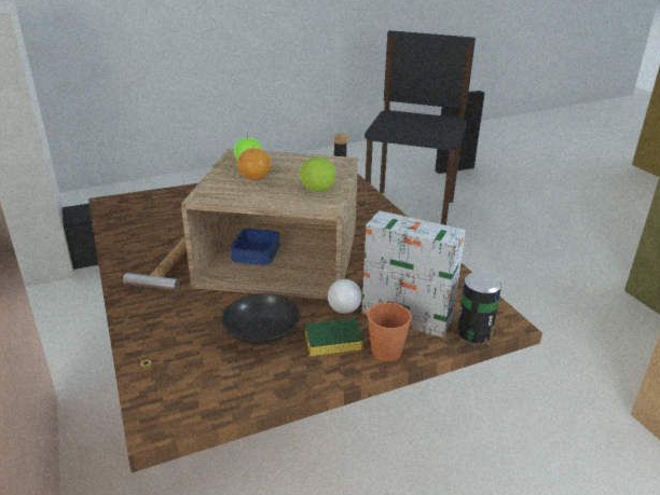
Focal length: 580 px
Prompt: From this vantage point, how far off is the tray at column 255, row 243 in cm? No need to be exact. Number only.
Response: 136

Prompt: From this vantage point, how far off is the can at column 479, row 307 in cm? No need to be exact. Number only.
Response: 102

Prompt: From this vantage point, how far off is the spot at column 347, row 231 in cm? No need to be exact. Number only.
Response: 124

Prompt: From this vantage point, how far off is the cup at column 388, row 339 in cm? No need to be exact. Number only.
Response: 99

